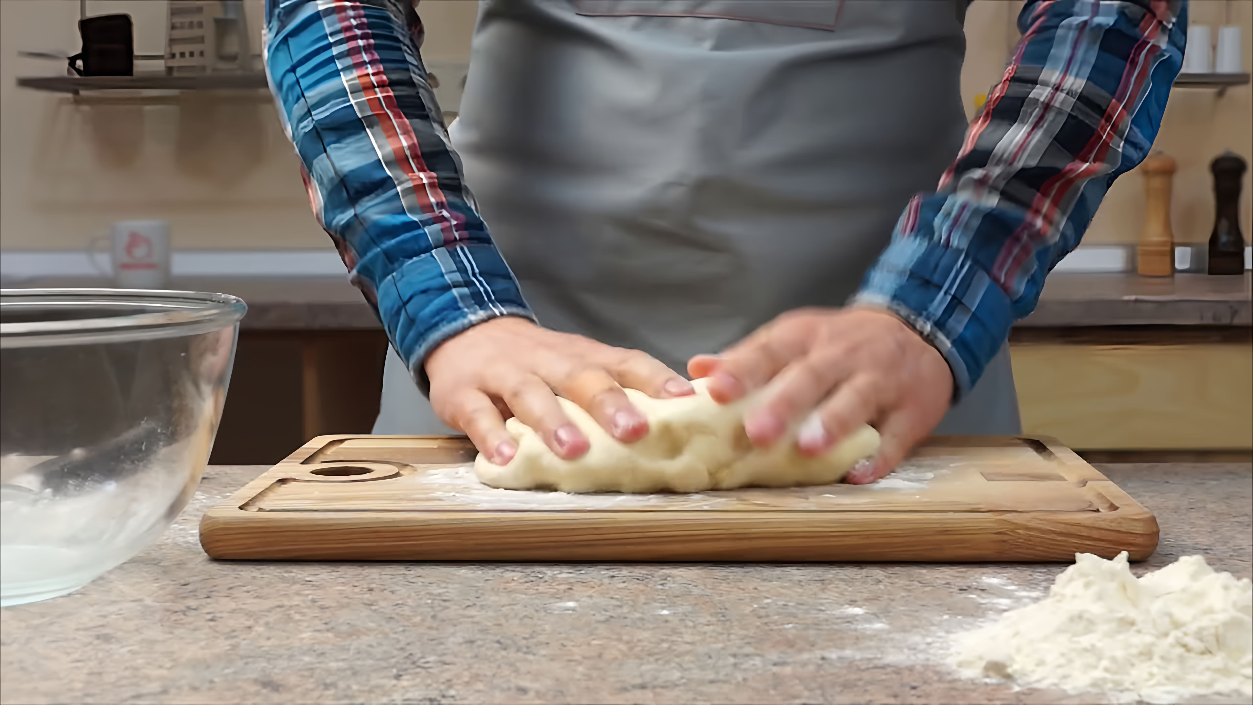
1. Let me check the distance from the white cup @ <135, 253> to the wooden cutting board @ <674, 526>.
A. 2.8 ft B. 4.4 ft
B.
2. Between the two, the wooden pepper grinder @ <1157, 218> and the wooden cutting board, which is the larger?
A. the wooden pepper grinder B. the wooden cutting board
B.
3. What is the true length of the dough @ <674, 452>, not its size in pixels?
A. 0.7 ft B. 0.5 ft C. 1.0 ft D. 1.4 ft
A.
4. will need to grip the white cup @ <135, 253>, how wide is it
A. 0.3 ft B. 0.5 ft C. 0.7 ft
A.
5. Kindly provide the distance between the wooden pepper grinder @ <1157, 218> and the dough @ <674, 452>.
A. 9.2 ft B. 4.4 ft
B.
6. which one closer to camera, the wooden pepper grinder @ <1157, 218> or the dough @ <674, 452>?
A. the dough B. the wooden pepper grinder
A.
